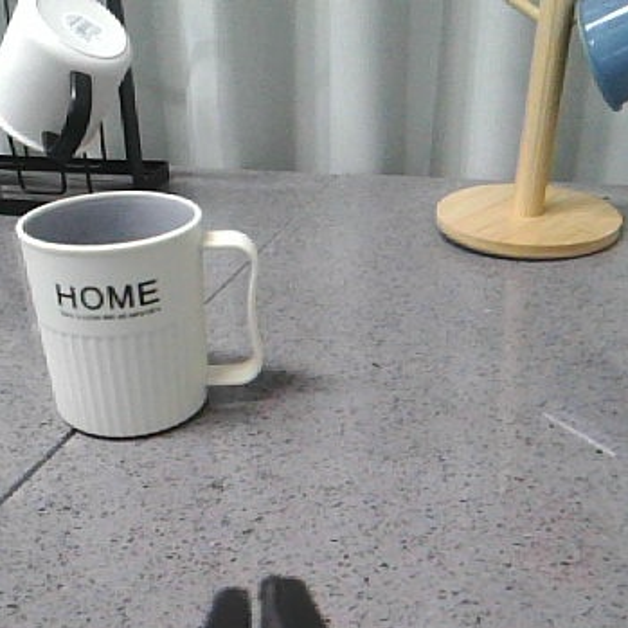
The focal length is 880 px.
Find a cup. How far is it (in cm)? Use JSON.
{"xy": [116, 274], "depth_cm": 37.2}
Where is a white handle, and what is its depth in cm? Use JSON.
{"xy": [224, 373], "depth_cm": 44.1}
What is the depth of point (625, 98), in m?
0.56
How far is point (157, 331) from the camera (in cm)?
39.2
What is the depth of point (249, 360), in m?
0.44
